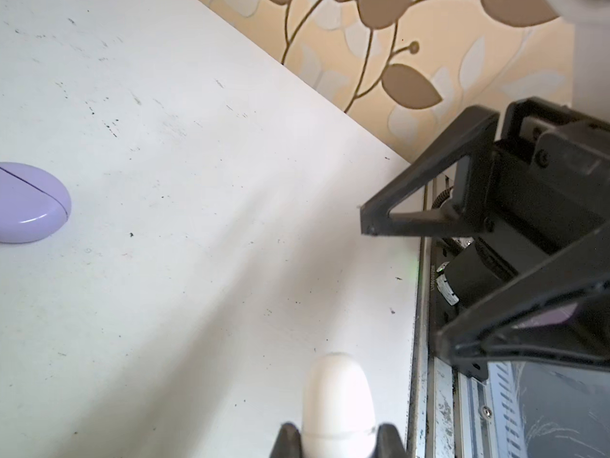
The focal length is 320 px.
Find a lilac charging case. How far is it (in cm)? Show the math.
Location: (8, 201)
Opposite edges: (7, 242), (12, 162)
Apparent span = √((12 - 7)² + (242 - 162)²) = 80 px
True span ≈ 4.6 cm
Distance = focal length · true span / apparent span = 320 · 4.6 / 80 = 18.4 cm
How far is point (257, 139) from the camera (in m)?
0.369
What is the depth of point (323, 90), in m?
0.603
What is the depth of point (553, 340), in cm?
11.9
